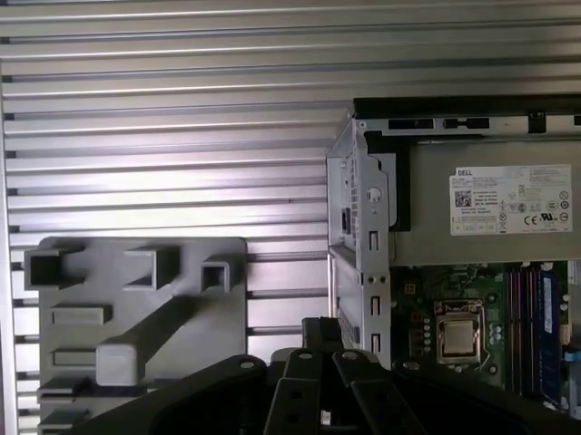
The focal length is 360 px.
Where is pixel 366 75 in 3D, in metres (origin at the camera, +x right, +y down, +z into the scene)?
(0.078, -0.152, 0.371)

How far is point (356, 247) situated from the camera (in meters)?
0.216

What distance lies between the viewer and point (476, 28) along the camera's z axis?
36.9 cm

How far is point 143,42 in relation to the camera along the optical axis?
0.373 metres

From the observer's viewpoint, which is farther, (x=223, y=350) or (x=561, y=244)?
(x=223, y=350)

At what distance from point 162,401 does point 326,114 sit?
0.333m

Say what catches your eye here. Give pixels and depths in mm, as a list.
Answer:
- fixture plate (137, 309): 372 mm
- processor socket (458, 338): 365 mm

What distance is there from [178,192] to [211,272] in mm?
93

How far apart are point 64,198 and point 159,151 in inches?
4.46

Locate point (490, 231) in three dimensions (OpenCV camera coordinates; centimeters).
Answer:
(12.5, 0.6, 22.3)

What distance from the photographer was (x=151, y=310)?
14.66 inches

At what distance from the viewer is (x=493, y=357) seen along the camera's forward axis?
1.212ft

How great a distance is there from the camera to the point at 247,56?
1.220ft

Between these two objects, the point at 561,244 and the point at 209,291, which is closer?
the point at 561,244

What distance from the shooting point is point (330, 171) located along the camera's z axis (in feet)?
1.201

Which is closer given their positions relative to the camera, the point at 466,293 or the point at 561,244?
the point at 561,244

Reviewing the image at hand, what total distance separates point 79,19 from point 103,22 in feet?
0.083

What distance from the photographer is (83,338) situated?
37.3 centimetres
